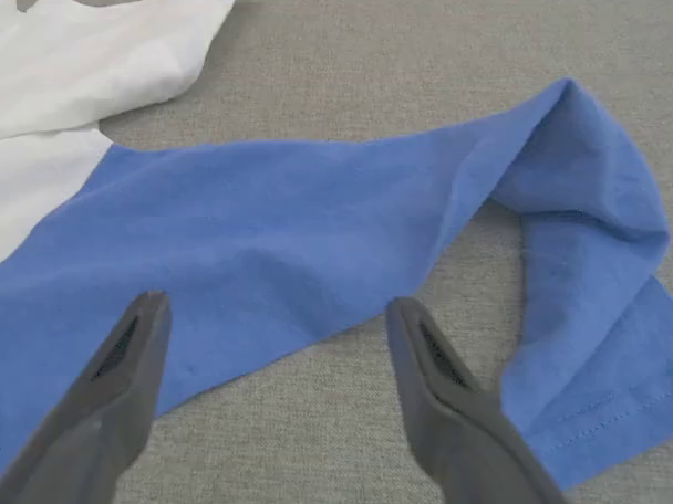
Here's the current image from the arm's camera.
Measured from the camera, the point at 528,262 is 22.1cm away.
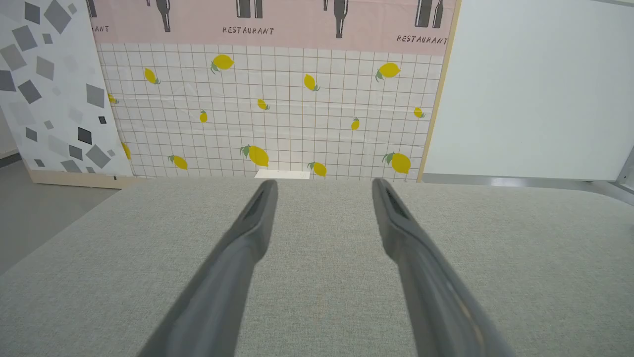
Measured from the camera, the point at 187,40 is 83.0cm away.
